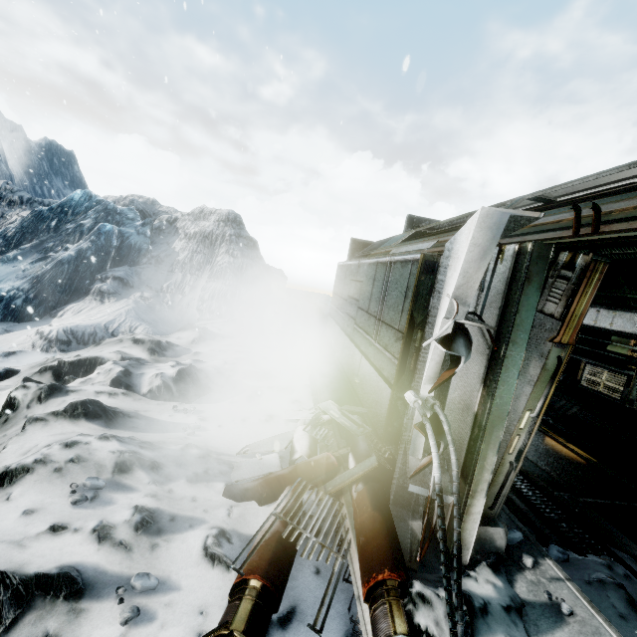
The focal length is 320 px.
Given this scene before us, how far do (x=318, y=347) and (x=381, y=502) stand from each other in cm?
670

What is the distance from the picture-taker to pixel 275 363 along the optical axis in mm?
8164

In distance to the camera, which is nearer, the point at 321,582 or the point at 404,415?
the point at 321,582

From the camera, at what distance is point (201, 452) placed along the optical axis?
12.9 ft

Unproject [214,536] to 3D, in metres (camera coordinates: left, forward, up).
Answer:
(0.87, 2.67, -1.83)

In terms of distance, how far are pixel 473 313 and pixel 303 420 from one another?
3249mm

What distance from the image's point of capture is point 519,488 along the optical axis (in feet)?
15.9

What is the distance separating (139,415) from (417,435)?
4.15 metres

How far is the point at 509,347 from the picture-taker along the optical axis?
2.41 metres

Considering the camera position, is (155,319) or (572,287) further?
(155,319)

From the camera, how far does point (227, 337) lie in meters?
9.83

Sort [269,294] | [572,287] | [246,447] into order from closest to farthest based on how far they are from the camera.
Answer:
[572,287], [246,447], [269,294]

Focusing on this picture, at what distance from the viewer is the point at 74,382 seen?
18.3ft

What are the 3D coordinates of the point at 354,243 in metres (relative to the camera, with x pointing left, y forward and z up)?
(-1.25, 10.98, 2.59)

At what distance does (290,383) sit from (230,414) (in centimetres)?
181

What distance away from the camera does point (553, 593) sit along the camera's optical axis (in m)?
2.58

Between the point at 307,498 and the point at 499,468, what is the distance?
6.35 feet

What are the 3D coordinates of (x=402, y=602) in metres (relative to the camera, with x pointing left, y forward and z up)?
(-0.56, 2.11, -1.88)

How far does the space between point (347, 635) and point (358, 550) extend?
0.54 metres

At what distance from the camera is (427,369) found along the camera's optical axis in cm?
256

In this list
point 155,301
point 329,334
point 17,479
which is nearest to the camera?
point 17,479

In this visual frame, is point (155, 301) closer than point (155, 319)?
No

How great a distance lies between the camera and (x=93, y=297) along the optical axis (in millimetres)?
11578
